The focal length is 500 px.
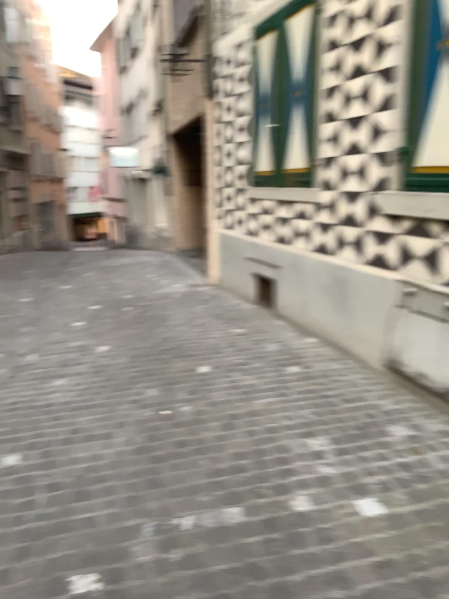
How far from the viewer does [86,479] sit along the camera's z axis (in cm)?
243

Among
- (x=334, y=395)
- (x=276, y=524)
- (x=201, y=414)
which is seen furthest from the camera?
(x=334, y=395)

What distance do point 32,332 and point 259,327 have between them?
2.19 m

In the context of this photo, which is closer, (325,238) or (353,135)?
(353,135)

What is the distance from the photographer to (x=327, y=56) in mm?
4078

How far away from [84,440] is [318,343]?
2.29 m

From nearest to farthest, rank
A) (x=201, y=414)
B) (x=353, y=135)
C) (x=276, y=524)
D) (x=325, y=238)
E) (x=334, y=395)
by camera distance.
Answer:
(x=276, y=524) < (x=201, y=414) < (x=334, y=395) < (x=353, y=135) < (x=325, y=238)

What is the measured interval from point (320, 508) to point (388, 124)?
247cm

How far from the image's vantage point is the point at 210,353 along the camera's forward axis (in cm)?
418

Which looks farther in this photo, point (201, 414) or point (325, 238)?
point (325, 238)

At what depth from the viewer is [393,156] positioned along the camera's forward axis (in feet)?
11.0

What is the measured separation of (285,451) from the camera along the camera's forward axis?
262 centimetres

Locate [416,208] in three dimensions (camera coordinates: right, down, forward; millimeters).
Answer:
(1180, -553, 3121)

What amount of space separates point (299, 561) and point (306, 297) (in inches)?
121

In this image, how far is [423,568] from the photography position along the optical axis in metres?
1.85

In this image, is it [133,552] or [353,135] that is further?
[353,135]

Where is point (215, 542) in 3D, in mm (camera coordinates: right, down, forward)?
(-40, 963, 1984)

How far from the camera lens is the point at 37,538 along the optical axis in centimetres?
206

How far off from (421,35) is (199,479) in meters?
2.80

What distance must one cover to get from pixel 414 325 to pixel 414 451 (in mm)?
928

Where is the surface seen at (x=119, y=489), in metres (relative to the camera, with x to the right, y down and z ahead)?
(-0.49, 0.89, 2.34)

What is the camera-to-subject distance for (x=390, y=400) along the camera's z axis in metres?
3.19

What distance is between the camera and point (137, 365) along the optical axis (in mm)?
3938
